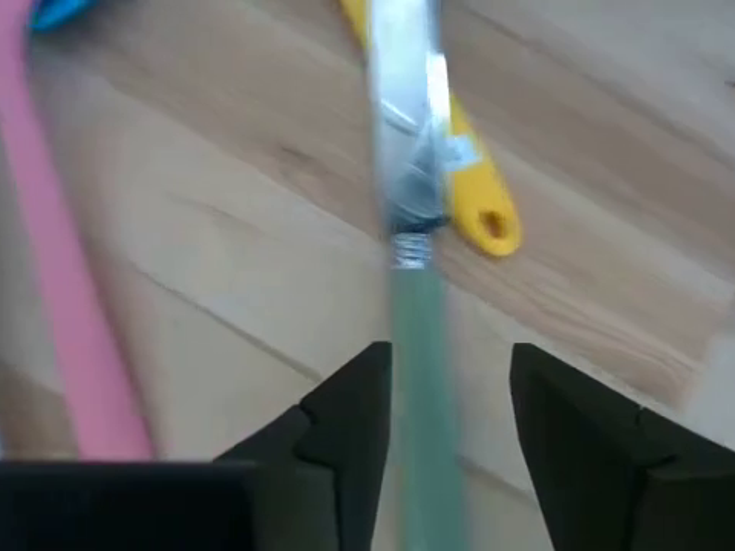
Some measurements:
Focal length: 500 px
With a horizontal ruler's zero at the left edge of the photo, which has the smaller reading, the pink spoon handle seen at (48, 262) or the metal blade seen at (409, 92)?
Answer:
the pink spoon handle
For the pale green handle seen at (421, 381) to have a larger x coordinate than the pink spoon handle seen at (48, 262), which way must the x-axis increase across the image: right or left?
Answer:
right
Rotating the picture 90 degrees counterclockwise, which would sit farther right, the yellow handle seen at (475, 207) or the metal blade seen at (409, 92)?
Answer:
the yellow handle
